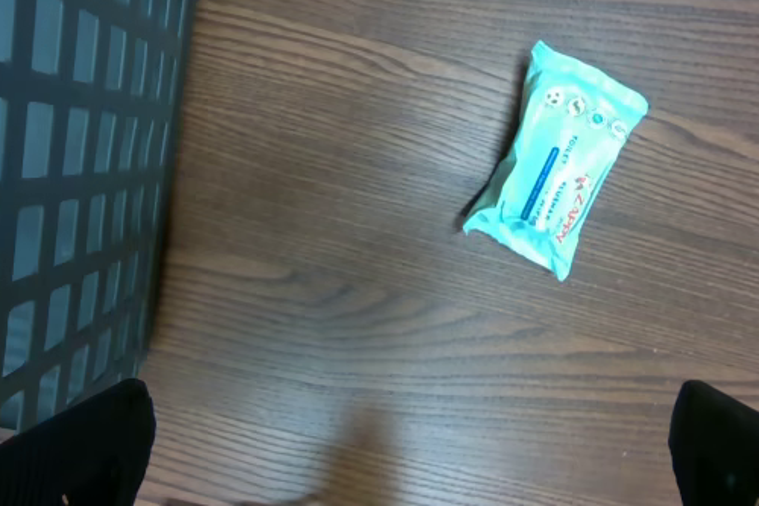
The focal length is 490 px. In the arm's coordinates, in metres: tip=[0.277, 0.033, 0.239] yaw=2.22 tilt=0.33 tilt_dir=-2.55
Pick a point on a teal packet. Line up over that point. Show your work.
Teal packet: at (582, 111)
Spot straight below the gripper: (395, 237)
Gap right in the image ≈ 0.113 m
Gap up in the image ≈ 0.084 m
Image right, in the arm's axes = (cos(yaw), sin(yaw)) = (cos(2.22), sin(2.22)) = (-0.605, 0.797)
Image up, in the arm's axes = (-sin(yaw), cos(yaw)) = (-0.797, -0.605)
Move = gap right · image right + gap up · image up = 0.113 · (-0.605, 0.797) + 0.084 · (-0.797, -0.605) = (-0.135, 0.039) m
Goal = tip + move = (0.277, 0.033) + (-0.135, 0.039) = (0.142, 0.072) m
Distance to move = √((-0.135)² + 0.039²) = 0.141 m
Lined up before moving (within 0.02 m)? 0.141 ≥ 0.02, so no
